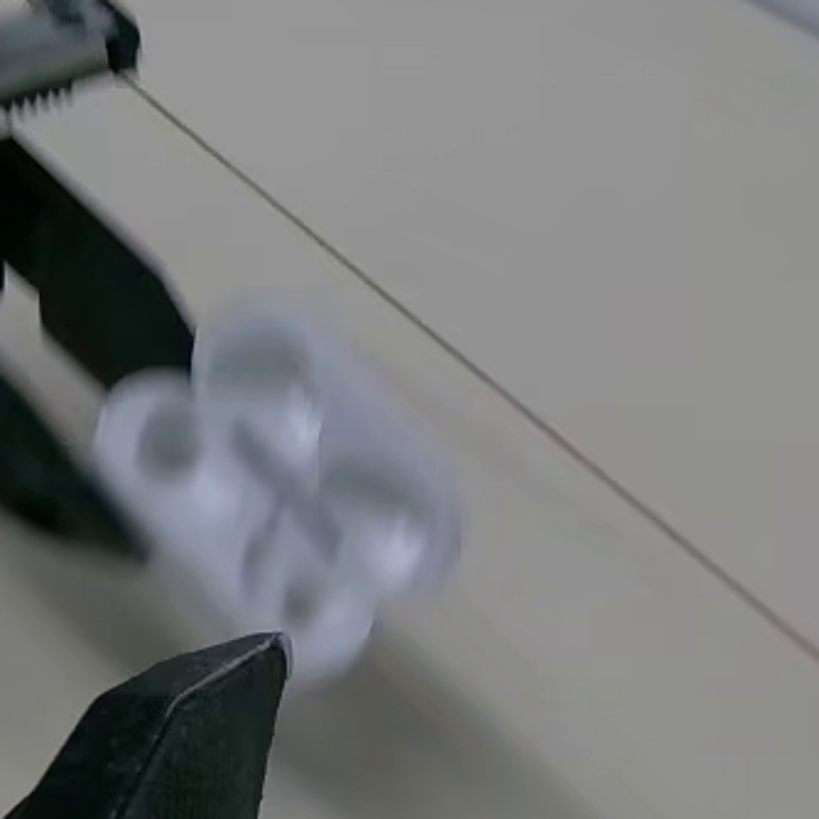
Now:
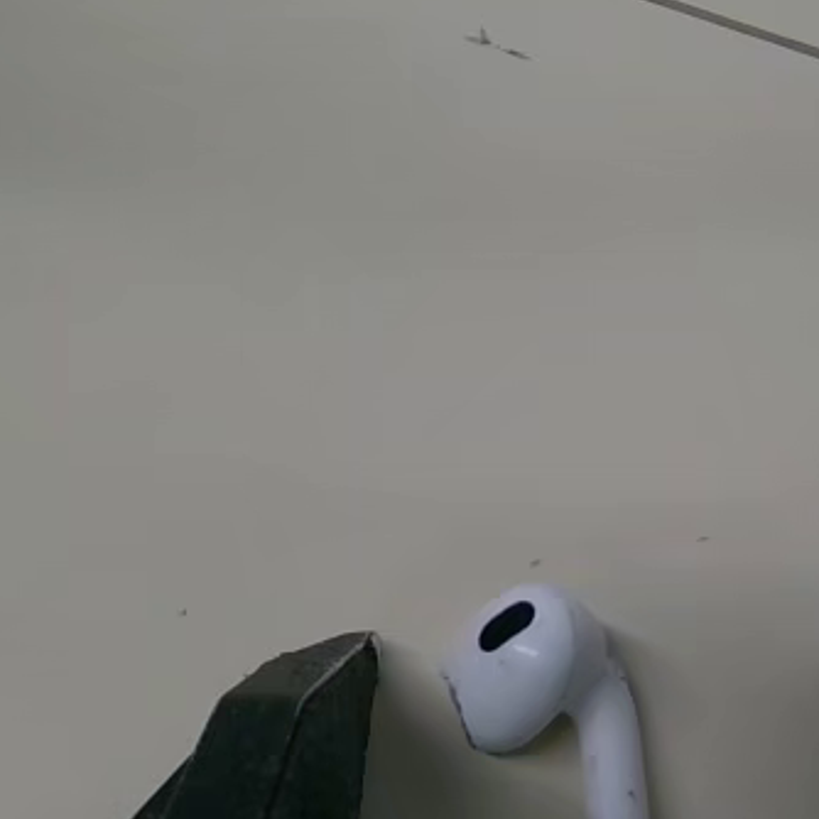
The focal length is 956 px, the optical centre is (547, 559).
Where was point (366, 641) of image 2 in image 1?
on the gripper
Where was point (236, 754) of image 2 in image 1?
on the gripper
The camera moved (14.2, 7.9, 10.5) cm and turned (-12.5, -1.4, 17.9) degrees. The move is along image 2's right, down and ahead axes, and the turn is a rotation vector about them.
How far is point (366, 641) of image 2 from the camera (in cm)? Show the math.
In image 1: it moves with the camera, so can't triangulate
Depth by eye ≈ 9.9 cm
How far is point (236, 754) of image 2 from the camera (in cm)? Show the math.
In image 1: it moves with the camera, so can't triangulate
Depth by eye ≈ 7.0 cm
